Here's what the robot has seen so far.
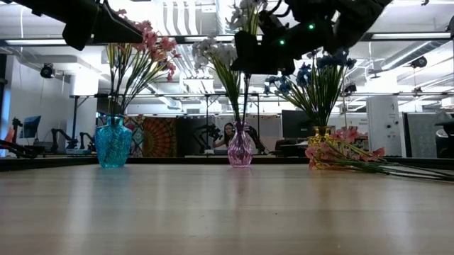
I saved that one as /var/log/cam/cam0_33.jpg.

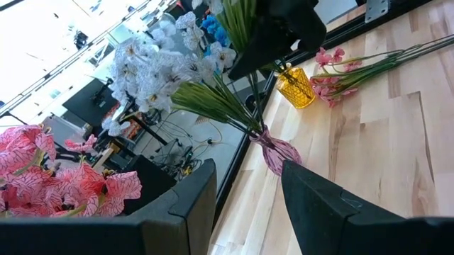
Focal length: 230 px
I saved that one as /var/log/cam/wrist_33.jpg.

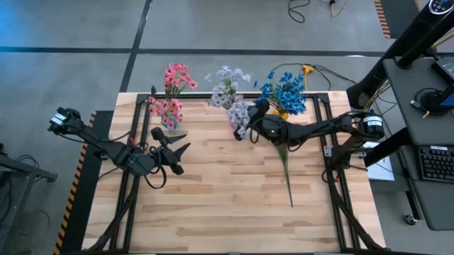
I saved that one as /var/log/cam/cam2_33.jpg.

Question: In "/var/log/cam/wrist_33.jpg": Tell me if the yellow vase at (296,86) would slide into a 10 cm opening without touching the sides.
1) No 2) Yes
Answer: 2)

